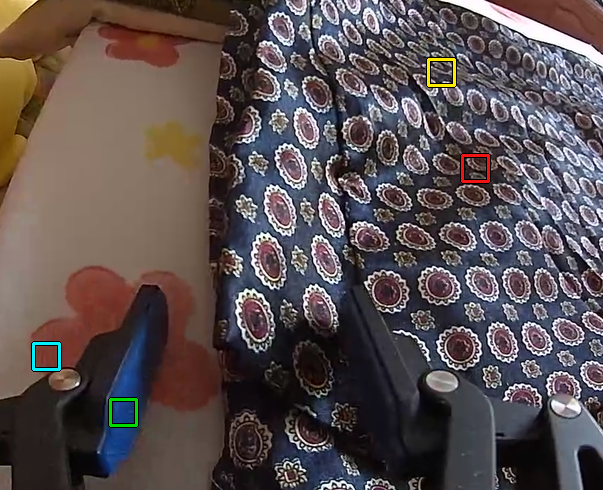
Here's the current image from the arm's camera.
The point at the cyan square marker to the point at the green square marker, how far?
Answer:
0.046 m
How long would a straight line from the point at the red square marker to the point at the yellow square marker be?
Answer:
0.071 m
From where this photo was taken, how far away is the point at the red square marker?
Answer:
0.188 m
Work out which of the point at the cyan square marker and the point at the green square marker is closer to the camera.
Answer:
The point at the green square marker
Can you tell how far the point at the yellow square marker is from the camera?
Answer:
0.224 m
